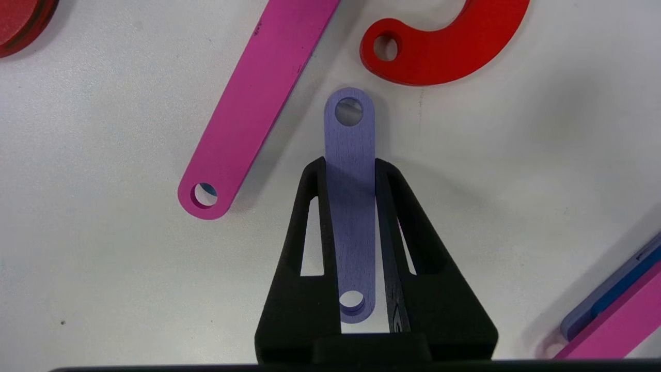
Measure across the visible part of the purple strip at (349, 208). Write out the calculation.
True size ≈ 9.0 cm
Opposite edges: (349, 87), (349, 323)
Apparent size = 323 − 87 = 236 px
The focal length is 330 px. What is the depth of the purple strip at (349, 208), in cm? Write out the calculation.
Distance = focal length × true size / apparent size = 330 × 9.0 / 236 = 12.6 cm
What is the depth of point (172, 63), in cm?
12.1
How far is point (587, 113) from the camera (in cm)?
12.7
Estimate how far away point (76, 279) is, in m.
0.139
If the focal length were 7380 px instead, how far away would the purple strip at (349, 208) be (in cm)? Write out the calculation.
Distance = focal length × true size / apparent size = 7380 × 9.0 / 236 = 281.4 cm
